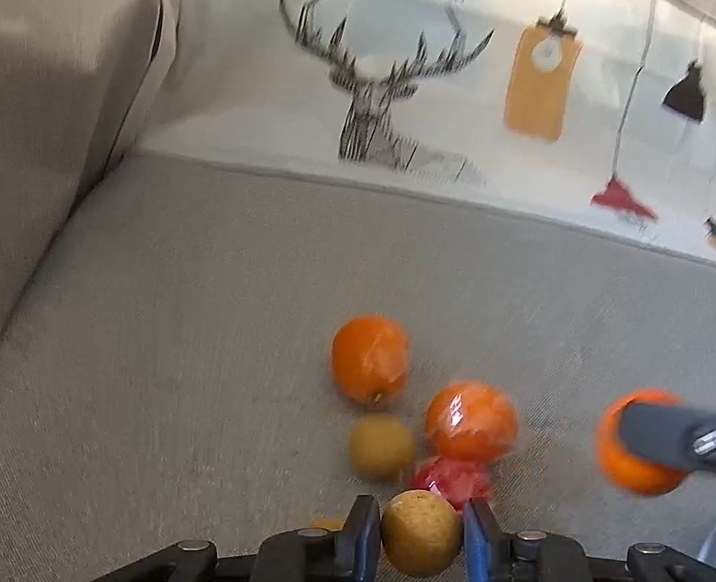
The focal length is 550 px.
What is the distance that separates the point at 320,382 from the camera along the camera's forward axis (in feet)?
0.812

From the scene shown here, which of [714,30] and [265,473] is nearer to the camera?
[265,473]

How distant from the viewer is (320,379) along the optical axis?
24.9cm

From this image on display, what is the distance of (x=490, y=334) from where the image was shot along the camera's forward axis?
0.301 metres

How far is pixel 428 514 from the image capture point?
13.3 centimetres

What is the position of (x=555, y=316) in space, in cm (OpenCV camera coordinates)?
(12.3, 1.4, 32.7)

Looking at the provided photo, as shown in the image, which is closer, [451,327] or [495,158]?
[451,327]

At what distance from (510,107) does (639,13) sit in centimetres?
17.4

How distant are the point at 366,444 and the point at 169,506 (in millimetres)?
80

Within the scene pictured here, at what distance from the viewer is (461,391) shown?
0.217 m

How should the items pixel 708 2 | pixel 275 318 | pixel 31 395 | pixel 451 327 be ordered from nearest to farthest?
pixel 31 395 → pixel 275 318 → pixel 451 327 → pixel 708 2

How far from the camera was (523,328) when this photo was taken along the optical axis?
0.312 meters

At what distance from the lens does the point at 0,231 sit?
0.625 feet

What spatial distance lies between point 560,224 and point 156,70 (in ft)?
1.078

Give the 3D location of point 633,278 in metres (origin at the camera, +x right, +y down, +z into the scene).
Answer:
(0.212, -0.015, 0.388)

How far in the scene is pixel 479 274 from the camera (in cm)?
34.5

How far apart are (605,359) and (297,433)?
19.5 centimetres

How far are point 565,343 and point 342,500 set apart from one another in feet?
0.583

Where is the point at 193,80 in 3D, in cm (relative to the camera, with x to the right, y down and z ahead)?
(-14.4, -18.5, 43.6)

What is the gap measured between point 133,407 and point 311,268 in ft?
0.443

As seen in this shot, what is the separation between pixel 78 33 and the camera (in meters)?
0.222

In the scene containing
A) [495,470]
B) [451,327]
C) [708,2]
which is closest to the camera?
[495,470]

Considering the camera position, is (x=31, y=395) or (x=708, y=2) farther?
(x=708, y=2)
